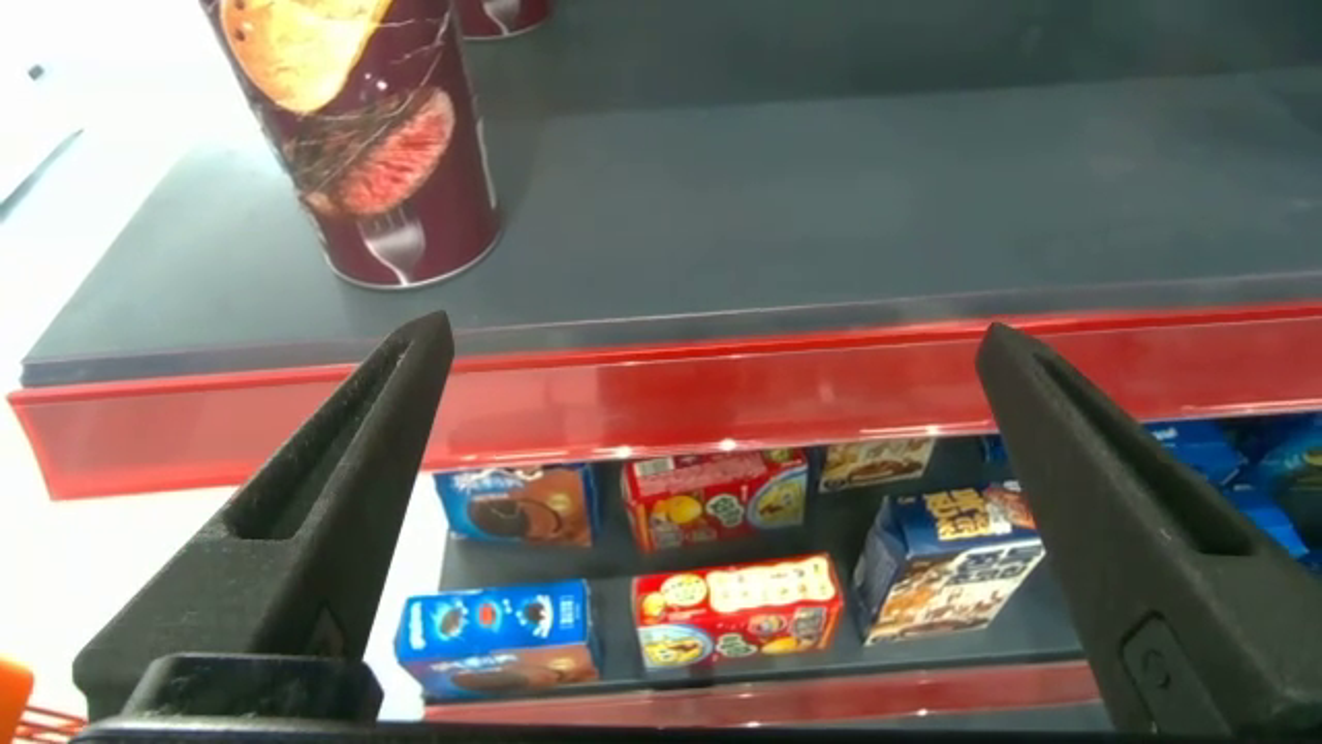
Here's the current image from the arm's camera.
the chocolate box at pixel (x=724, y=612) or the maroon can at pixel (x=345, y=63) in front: the maroon can
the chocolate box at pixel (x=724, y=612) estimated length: 14.6 cm
